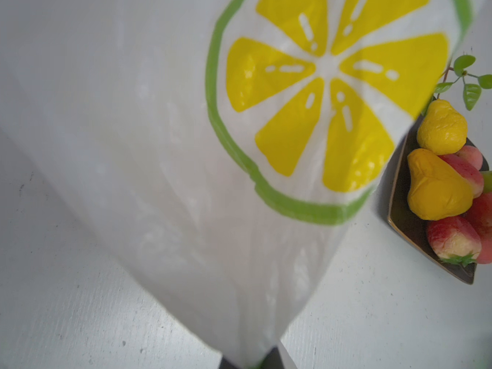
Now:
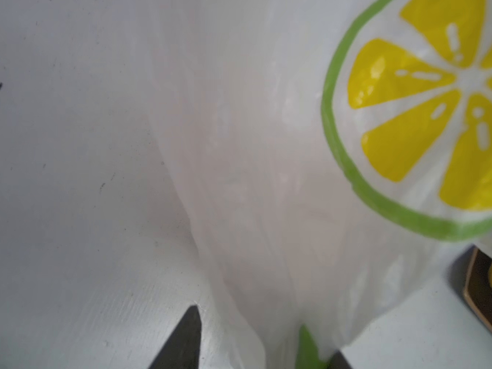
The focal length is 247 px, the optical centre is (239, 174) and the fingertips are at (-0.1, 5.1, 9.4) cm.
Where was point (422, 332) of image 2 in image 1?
[358, 260]
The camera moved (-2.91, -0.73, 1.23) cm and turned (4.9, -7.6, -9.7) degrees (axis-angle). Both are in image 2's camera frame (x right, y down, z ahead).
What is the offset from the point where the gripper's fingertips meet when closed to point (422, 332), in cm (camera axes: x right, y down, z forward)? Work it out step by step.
Match in image 1: (358, 260)
Lens distortion: small
With the camera's turn undone = (358, 260) rotated by (-4.9, 7.6, 9.7) degrees = (386, 316)
Shift in x = 386 - 422 = -36 px
Pixels from centre = 386 - 239 = 147 px
Depth = (focal length × move right - pixels from centre × move ahead) / shift = (247 × (-2.91) - 147 × 1.23) / (-36) = (-718.77 - 180.81) / (-36) = -899.58 / (-36) = 25.0 cm
Right of the camera ≈ 18.3 cm
Down from the camera ≈ 14.9 cm
From the fingertips = (right, down, depth) - fingertips = (18.3, 14.9, 25.0) - (-0.1, 5.1, 9.4) = (18.4, 9.8, 15.6) cm
Would the fingertips close on that exact spot? no
